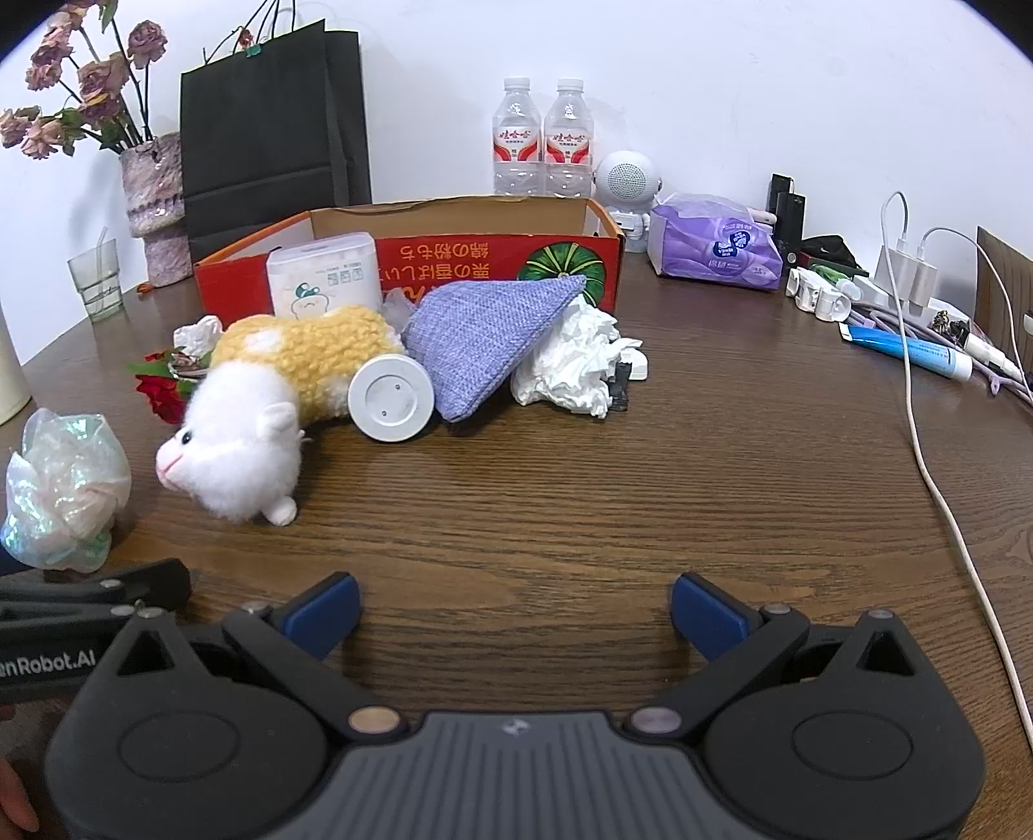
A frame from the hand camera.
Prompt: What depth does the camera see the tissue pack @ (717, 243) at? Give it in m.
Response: The tissue pack @ (717, 243) sits about 0.421 m away.

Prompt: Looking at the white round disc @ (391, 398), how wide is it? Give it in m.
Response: About 0.041 m, judging by the image.

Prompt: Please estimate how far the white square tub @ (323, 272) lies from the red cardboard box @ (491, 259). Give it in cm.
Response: Roughly 11.2 cm.

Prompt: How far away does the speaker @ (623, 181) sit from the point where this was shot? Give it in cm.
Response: About 50.1 cm.

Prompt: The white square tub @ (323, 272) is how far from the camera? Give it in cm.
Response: The camera is 23.5 cm from the white square tub @ (323, 272).

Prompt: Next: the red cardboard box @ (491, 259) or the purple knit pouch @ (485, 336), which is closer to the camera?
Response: The purple knit pouch is the nearer one.

